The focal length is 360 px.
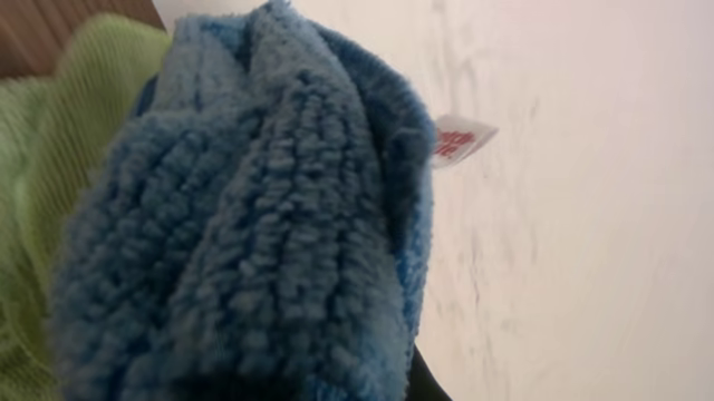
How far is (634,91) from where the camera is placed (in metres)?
0.190

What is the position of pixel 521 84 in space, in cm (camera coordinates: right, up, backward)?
(9.1, 6.6, -20.4)

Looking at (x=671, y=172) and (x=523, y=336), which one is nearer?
(x=671, y=172)

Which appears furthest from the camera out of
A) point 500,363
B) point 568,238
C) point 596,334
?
point 500,363

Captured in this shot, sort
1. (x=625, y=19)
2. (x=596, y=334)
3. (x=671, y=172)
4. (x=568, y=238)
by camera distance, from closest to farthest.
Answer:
1. (x=625, y=19)
2. (x=671, y=172)
3. (x=568, y=238)
4. (x=596, y=334)

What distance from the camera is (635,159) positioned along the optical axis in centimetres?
20.6

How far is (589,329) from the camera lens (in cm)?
27.8

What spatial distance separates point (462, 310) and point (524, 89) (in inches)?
7.45

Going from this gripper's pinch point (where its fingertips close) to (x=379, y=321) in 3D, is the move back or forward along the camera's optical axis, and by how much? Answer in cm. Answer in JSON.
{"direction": "back", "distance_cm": 3.3}

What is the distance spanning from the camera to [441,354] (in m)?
0.351

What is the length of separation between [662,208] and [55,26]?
1.088 ft

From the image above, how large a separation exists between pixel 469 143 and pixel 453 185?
0.033 meters

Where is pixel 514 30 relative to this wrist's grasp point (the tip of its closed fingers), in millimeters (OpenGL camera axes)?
(83, 124, -96)

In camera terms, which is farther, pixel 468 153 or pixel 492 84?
pixel 468 153

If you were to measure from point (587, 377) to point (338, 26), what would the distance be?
13.33 inches

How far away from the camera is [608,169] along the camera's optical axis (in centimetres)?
21.4

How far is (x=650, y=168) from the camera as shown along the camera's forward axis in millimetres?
207

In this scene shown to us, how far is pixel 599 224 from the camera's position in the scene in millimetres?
232

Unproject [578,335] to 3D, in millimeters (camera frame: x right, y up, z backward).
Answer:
(173, -107, -284)

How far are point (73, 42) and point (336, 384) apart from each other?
0.609ft

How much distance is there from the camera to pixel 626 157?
207 mm

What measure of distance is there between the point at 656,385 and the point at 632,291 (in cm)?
10.6

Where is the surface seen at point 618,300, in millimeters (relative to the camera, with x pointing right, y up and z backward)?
(185, -71, -257)

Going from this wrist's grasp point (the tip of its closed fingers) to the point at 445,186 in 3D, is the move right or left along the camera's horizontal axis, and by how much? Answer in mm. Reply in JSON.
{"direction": "right", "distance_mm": 61}

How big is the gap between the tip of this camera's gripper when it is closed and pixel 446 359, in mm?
296

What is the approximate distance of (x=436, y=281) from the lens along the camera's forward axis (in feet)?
0.992

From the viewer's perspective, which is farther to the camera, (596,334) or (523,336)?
(523,336)
